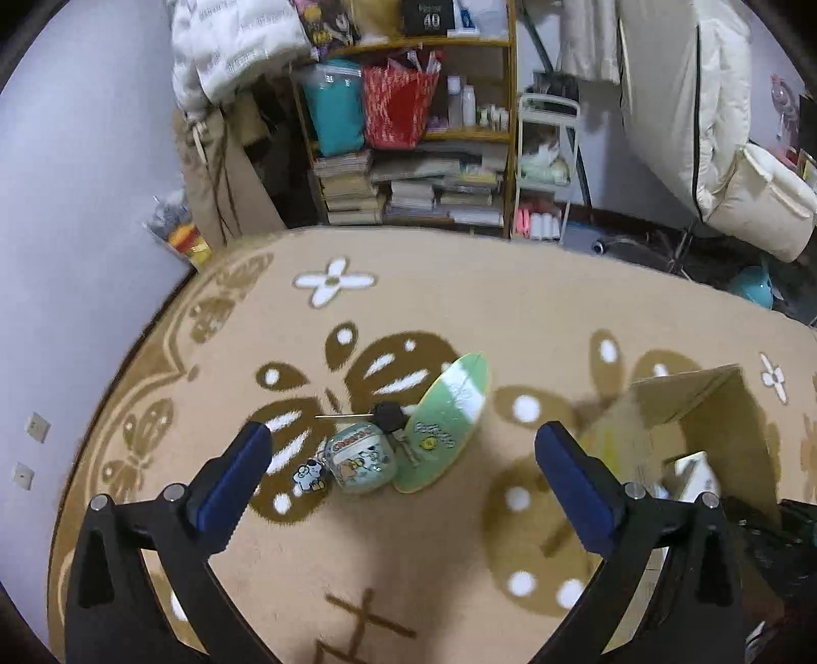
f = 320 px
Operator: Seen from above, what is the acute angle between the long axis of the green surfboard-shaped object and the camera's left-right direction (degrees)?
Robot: 58°
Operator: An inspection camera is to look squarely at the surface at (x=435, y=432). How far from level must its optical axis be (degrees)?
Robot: 81°
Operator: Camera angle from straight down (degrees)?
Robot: 39°
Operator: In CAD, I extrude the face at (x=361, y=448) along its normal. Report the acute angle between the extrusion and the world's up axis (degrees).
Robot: 3°
